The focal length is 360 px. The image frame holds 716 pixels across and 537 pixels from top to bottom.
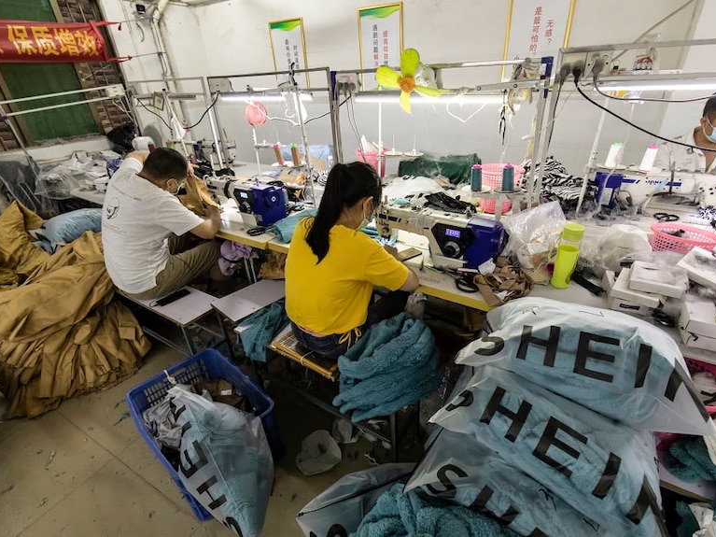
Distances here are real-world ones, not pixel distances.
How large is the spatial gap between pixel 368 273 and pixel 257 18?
5392 mm

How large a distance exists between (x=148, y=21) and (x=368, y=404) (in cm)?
623

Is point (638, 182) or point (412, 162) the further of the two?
point (412, 162)

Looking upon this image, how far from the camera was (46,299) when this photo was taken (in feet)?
8.12

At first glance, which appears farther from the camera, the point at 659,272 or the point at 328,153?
the point at 328,153

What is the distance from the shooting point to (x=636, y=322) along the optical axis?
1.09 meters

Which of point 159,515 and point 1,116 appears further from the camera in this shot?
point 1,116

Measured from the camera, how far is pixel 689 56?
125 inches

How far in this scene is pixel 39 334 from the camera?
8.18 ft

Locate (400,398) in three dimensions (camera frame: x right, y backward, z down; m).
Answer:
(0.19, -1.65, 0.59)

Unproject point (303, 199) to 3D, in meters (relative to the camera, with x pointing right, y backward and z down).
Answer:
(-0.44, -2.95, -0.56)

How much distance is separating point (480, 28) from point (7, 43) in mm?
5062

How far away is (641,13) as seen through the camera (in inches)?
128

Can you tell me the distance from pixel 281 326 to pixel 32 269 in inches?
125

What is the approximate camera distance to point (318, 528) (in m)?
1.42

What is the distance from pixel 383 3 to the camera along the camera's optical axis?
431cm

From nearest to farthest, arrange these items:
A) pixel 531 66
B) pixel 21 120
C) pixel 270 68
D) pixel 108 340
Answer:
pixel 531 66 → pixel 108 340 → pixel 21 120 → pixel 270 68

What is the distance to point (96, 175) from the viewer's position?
13.7 feet

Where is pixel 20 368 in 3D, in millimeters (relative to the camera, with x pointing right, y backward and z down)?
(-2250, -2488, 665)

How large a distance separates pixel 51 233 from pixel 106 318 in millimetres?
1422

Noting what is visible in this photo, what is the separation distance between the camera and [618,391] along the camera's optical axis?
1.03m

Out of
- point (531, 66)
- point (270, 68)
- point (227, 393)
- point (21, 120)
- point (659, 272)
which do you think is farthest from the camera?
point (270, 68)

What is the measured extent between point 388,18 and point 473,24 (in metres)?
1.05
